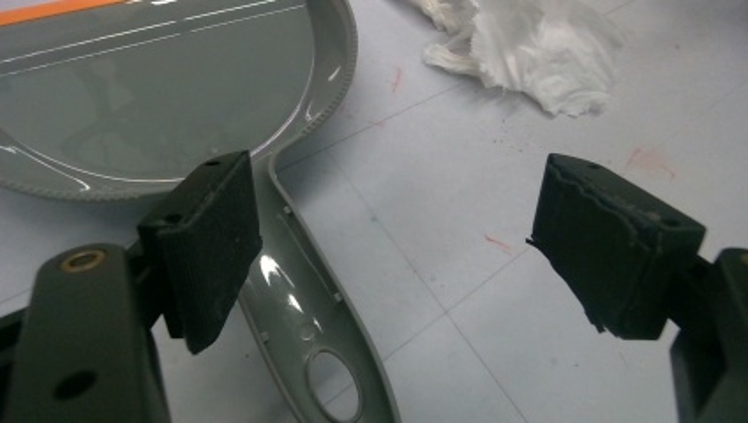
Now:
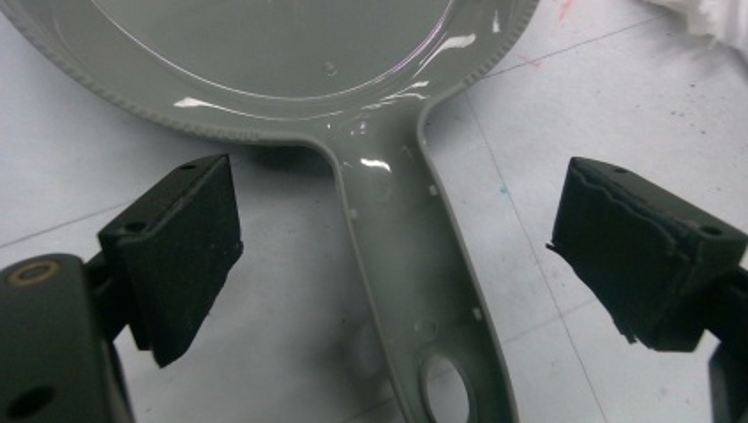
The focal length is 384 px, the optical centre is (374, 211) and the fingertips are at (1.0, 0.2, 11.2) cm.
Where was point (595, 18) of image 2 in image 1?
[419, 88]
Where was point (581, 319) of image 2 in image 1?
[464, 312]
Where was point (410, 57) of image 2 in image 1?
[278, 132]
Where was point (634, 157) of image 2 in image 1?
[474, 176]
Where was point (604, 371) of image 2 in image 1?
[497, 353]
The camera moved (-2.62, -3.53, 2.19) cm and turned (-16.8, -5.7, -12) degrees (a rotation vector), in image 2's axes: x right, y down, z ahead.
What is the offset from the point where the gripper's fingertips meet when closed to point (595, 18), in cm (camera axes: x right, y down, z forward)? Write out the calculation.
In image 1: (419, 88)
Lens distortion: small
Corrected for the turn = (419, 88) rotated by (16.8, 5.7, 12) degrees = (511, -38)
Parallax in x = 511 - 595 = -84 px
Pixels from centre = 511 - 374 = 137 px
Depth = (focal length × move right - pixels from centre × move ahead) / parallax = (384 × (-2.62) - 137 × 2.19) / (-84) = (-1006.08 - 300.03) / (-84) = -1306.11 / (-84) = 15.5 cm
Right of the camera ≈ 9.0 cm
Down from the camera ≈ -7.9 cm
From the fingertips = (right, down, depth) - fingertips = (9.0, -7.9, 15.5) - (1.0, 0.2, 11.2) = (8.0, -8.1, 4.3) cm
Between the fingers? no
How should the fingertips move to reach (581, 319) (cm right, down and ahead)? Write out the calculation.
In image 1: (464, 312)
Lens distortion: small
Corrected for the turn = (464, 312) rotated by (16.8, 5.7, 12) degrees = (490, 219)
Parallax in y = 219 - 319 = -100 px
Pixels from centre = 219 - 211 = 8 px
Depth = (focal length × move down - pixels from centre × move ahead) / parallax = (384 × (-3.53) - 8 × 2.19) / (-100) = (-1355.52 - 17.52) / (-100) = -1373.04 / (-100) = 13.7 cm
Right of the camera = (x - centre x) × depth / focal length = (581 - 374) × 13.7 / 384 = 7.4 cm
Down from the camera = (y - centre y) × depth / focal length = (319 - 211) × 13.7 / 384 = 3.9 cm
From the fingertips = (right, down, depth) - fingertips = (7.4, 3.9, 13.7) - (1.0, 0.2, 11.2) = (6.4, 3.7, 2.5) cm
Between the fingers? no
